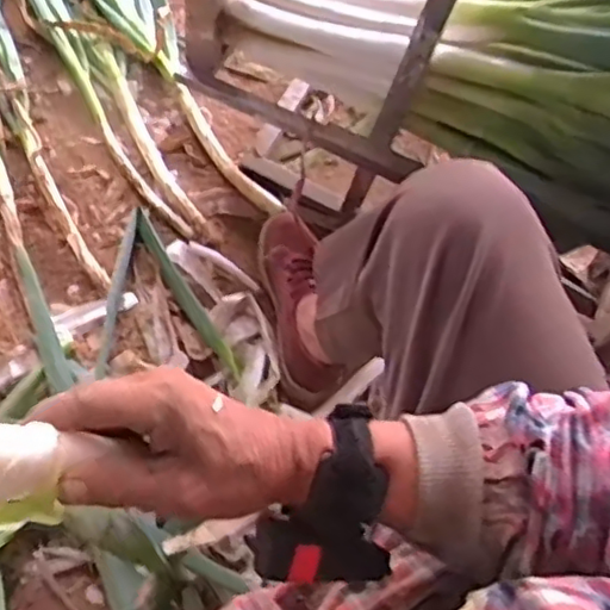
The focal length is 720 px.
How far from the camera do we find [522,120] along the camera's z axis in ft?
2.335

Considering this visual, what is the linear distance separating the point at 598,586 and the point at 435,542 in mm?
82

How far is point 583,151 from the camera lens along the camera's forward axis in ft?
2.292

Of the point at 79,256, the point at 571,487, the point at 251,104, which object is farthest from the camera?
the point at 79,256

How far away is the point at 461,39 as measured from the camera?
2.320ft

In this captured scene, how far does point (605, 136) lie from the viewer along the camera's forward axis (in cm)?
66.9

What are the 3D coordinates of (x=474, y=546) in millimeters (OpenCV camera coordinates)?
(81, 116, 383)

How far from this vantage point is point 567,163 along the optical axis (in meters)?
0.726

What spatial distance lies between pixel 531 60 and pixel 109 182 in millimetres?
549

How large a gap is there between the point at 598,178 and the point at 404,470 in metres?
0.445

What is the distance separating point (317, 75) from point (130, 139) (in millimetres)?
306

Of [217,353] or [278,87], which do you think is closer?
[217,353]

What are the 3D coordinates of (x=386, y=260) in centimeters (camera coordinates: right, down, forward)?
(6.1, -3.7, 57.3)

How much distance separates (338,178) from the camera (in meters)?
1.013

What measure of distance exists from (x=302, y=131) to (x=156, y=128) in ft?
0.932

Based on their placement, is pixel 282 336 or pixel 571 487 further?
pixel 282 336

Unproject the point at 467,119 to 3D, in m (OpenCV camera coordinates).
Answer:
(0.165, -0.192, 0.751)

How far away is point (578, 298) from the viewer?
95.8cm

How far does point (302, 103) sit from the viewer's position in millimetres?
1011

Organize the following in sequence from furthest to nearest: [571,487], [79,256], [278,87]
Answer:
[278,87], [79,256], [571,487]

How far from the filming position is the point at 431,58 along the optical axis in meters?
0.707

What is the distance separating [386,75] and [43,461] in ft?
1.803

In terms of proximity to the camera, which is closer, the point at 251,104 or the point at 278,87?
the point at 251,104
